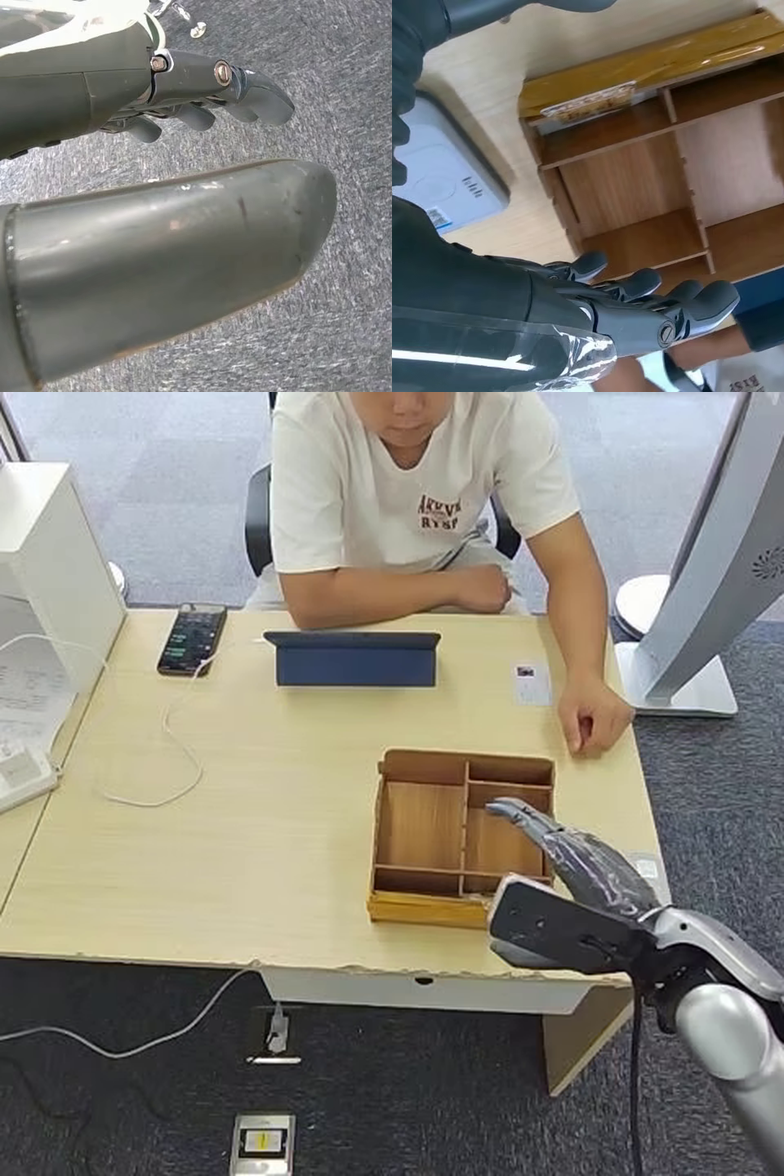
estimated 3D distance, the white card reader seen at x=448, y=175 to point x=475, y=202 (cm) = 3.5
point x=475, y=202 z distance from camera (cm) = 34.3
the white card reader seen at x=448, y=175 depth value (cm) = 32.2
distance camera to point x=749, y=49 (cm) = 23.0
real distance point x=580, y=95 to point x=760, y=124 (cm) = 16.0
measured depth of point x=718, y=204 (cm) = 31.7
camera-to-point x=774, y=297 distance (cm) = 50.0
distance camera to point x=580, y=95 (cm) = 25.4
